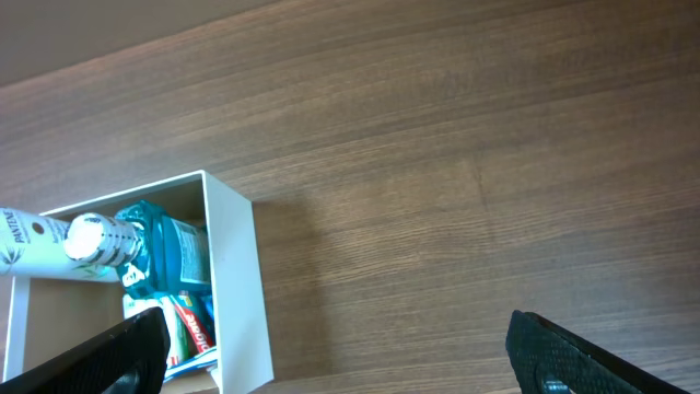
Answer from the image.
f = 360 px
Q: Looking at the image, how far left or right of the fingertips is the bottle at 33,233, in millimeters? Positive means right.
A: -243
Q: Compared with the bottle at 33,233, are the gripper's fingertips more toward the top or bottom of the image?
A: bottom
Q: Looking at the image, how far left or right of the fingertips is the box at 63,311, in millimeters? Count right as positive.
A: -276
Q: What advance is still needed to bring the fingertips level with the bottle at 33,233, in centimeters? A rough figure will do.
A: 16
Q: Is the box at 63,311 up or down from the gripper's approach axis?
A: down
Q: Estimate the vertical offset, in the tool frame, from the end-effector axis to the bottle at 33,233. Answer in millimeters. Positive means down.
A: 68
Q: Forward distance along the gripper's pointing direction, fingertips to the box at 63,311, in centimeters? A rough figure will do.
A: 19
